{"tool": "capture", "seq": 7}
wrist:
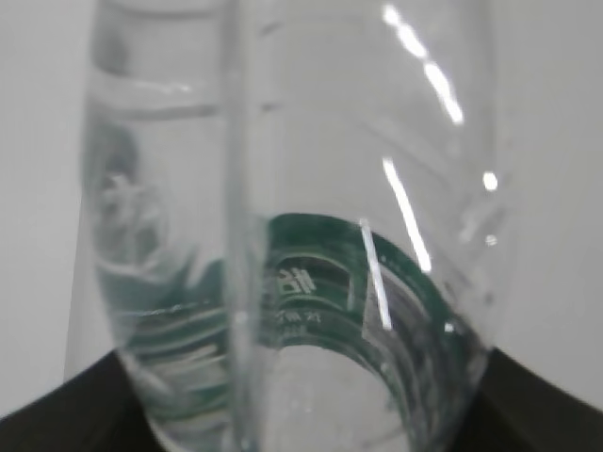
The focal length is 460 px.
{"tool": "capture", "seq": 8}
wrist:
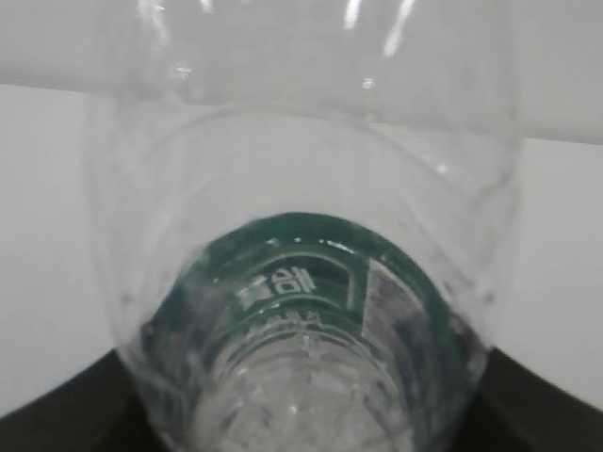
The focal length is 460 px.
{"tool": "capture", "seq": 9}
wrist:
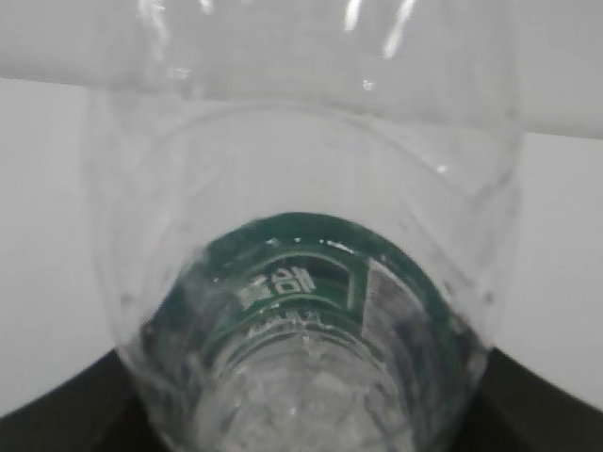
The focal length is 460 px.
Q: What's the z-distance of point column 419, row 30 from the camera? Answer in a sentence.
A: Point column 419, row 30 appears at a camera distance of 13.5 inches.
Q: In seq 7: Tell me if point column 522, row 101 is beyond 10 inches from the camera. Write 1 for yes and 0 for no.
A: 1
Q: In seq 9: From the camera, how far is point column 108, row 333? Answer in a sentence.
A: The estimated depth of point column 108, row 333 from the camera is 7.5 inches.
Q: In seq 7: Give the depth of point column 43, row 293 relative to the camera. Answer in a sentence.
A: The image puts point column 43, row 293 at a depth of 14.0 inches.
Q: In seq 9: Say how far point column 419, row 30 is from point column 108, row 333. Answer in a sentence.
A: Measured point to point, point column 419, row 30 and point column 108, row 333 are 11.5 inches apart.
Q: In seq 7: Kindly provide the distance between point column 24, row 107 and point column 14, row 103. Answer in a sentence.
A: The real-world distance between point column 24, row 107 and point column 14, row 103 is approximately 0.5 inches.
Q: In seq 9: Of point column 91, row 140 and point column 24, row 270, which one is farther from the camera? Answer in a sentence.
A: Comparing point column 24, row 270 with point column 91, row 140, the object at greater depth is point column 91, row 140.
